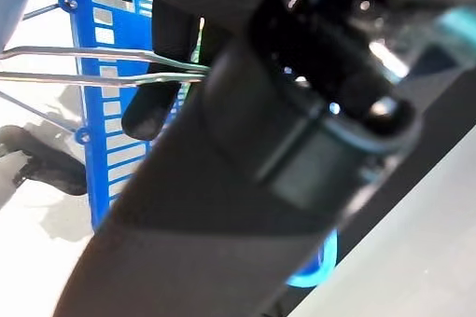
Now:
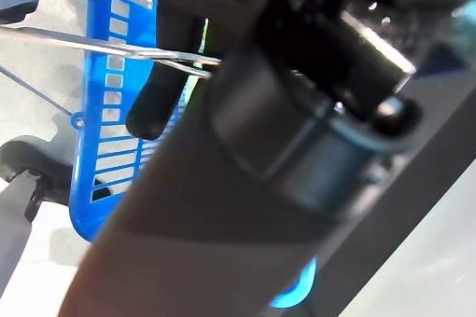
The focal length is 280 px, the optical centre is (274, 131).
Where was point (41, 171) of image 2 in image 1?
[33, 153]
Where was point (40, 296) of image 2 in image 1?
[26, 265]
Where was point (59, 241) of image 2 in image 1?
[45, 217]
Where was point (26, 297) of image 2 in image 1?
[13, 265]
